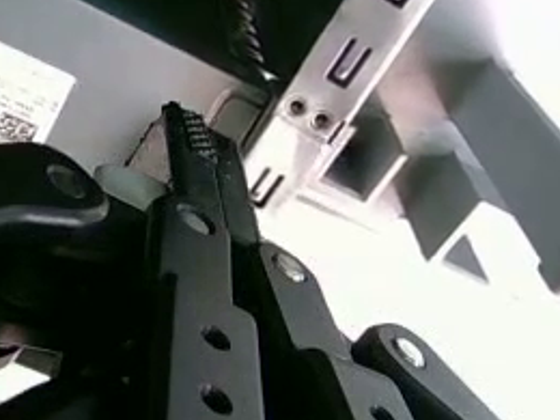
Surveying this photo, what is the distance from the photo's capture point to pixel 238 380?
0.299 feet

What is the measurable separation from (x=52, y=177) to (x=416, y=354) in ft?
0.18

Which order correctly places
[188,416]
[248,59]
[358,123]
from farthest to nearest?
1. [358,123]
2. [248,59]
3. [188,416]

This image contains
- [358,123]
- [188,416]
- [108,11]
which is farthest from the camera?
[358,123]

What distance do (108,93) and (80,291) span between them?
11.0cm

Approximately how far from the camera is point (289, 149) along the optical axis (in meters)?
0.21

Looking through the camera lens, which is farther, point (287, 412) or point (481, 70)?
point (481, 70)

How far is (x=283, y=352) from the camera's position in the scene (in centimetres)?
11.0

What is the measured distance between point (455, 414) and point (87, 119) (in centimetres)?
13.4

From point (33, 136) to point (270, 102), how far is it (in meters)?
0.06

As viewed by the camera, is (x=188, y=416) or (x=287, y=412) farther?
(x=287, y=412)

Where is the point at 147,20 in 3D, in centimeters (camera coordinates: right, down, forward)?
(-3.3, -4.7, 21.2)

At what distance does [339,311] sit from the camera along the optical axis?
0.46m

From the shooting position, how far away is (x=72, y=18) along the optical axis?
20.2 centimetres

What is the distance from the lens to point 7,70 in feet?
0.68

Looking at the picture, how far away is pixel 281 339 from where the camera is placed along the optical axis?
0.11m

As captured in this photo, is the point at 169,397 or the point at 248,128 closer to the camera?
the point at 169,397

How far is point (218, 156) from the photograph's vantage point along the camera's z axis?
15.5 centimetres

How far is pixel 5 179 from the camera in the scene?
0.11 m

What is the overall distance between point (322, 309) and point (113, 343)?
0.098 feet

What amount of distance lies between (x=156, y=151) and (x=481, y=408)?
0.232 ft

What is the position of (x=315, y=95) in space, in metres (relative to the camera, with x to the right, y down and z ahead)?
(0.008, -0.027, 0.206)

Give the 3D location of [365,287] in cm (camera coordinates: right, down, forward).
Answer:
(4.2, 4.0, 45.3)
